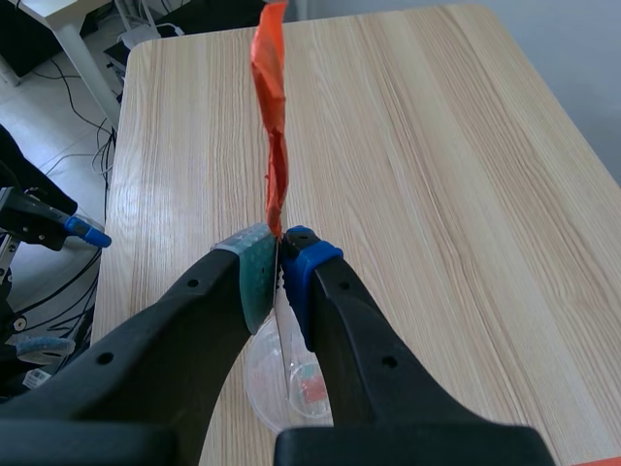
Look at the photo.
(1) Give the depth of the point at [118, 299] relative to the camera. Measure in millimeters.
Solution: About 394 millimeters from the camera.
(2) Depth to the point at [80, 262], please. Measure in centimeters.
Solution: The point at [80, 262] sits about 118.3 centimeters away.
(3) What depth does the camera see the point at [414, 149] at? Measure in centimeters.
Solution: 48.6 centimeters from the camera.
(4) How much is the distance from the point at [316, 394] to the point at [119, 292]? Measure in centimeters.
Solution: Around 23.1 centimeters, point to point.
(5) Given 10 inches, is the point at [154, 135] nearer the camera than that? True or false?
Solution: False
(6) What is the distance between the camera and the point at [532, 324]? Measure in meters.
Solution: Roughly 0.369 meters from the viewpoint.
